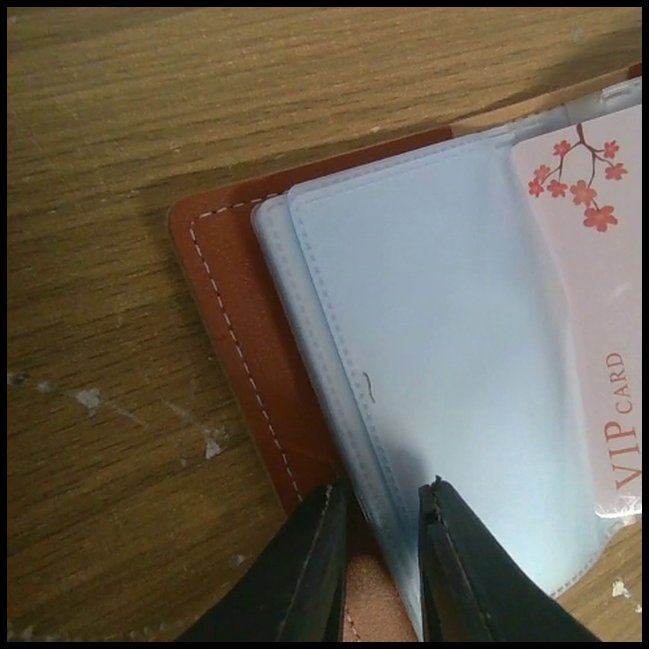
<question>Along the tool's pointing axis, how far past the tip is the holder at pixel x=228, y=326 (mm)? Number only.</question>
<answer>11</answer>
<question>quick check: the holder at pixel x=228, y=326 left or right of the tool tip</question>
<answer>left</answer>
